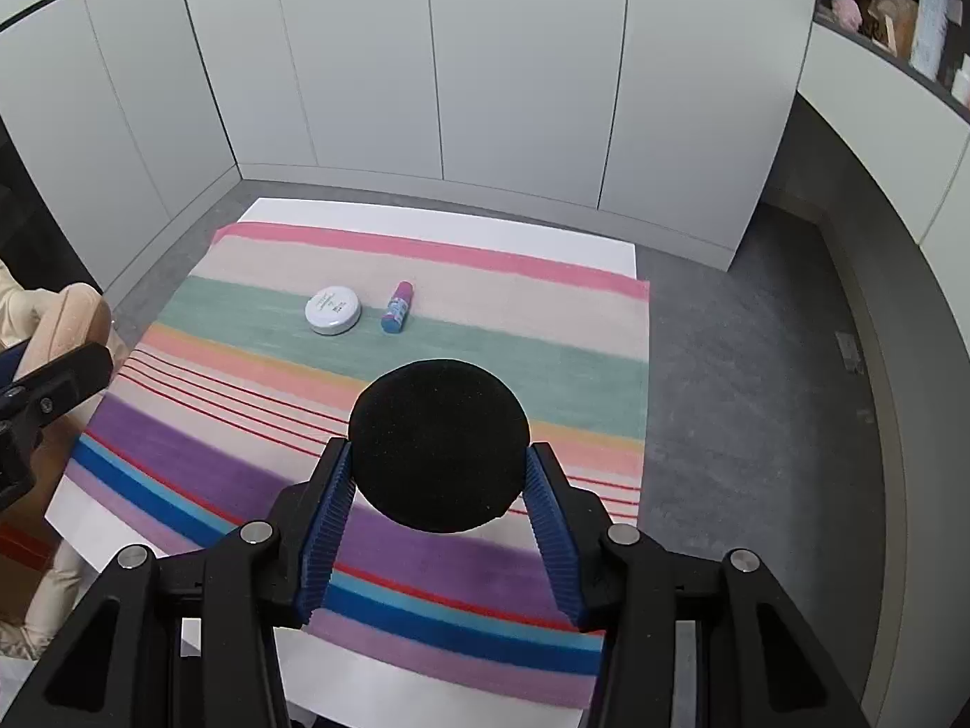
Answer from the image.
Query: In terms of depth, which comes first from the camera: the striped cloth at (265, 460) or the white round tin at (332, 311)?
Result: That would be the striped cloth.
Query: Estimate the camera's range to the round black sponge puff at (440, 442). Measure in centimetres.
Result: 11.5 cm from the camera.
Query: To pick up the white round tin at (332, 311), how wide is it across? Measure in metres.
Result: 0.056 m or so.
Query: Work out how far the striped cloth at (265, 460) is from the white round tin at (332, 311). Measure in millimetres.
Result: About 160 mm apart.
